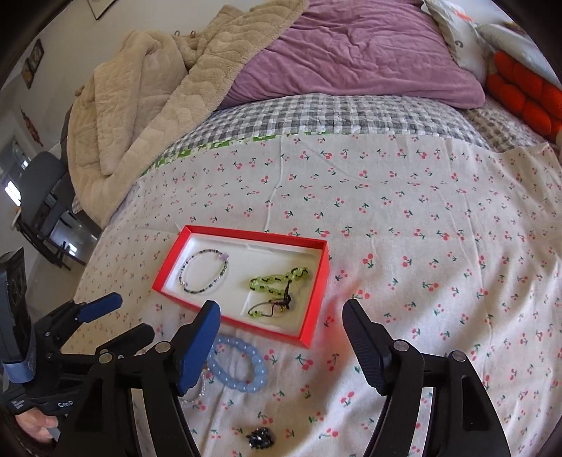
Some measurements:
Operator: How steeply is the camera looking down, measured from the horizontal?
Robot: Approximately 52 degrees.
